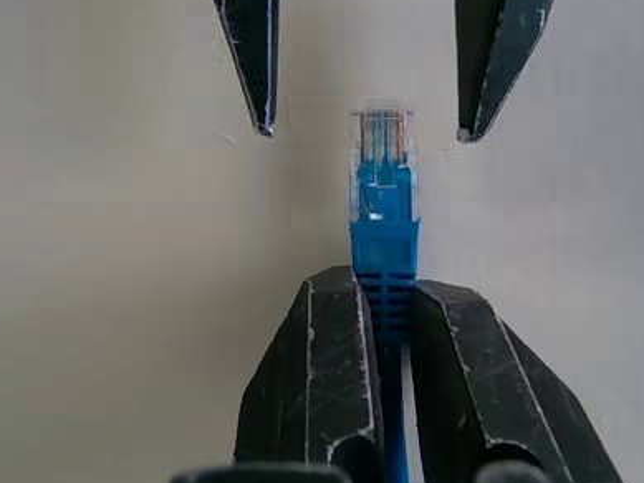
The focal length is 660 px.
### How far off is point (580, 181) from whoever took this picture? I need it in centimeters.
12.7 cm

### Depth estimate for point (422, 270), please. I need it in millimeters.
115 mm

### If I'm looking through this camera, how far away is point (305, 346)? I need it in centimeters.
7.2 cm

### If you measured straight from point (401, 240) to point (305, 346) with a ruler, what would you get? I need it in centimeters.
3.4 cm

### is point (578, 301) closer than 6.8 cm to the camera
no

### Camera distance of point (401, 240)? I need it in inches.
4.0 in

